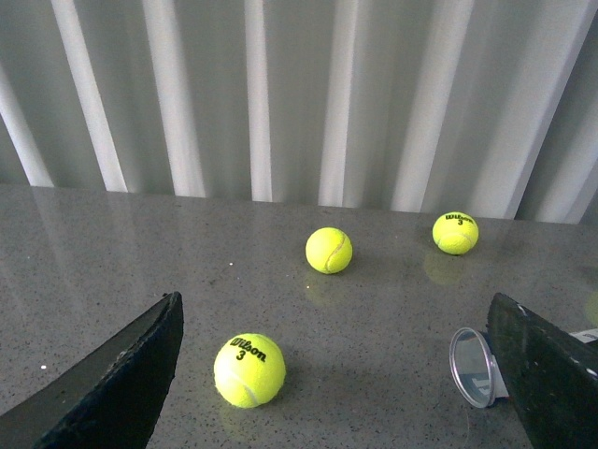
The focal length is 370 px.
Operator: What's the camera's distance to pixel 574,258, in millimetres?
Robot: Depth: 616 millimetres.
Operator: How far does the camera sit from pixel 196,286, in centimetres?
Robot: 51.3 centimetres.
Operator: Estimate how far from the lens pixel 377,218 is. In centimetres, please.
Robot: It's roughly 70.4 centimetres from the lens.
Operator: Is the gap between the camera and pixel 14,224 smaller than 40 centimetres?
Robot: No
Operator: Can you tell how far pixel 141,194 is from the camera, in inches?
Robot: The camera is 29.5 inches from pixel 141,194.
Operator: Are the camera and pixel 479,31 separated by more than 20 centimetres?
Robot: Yes
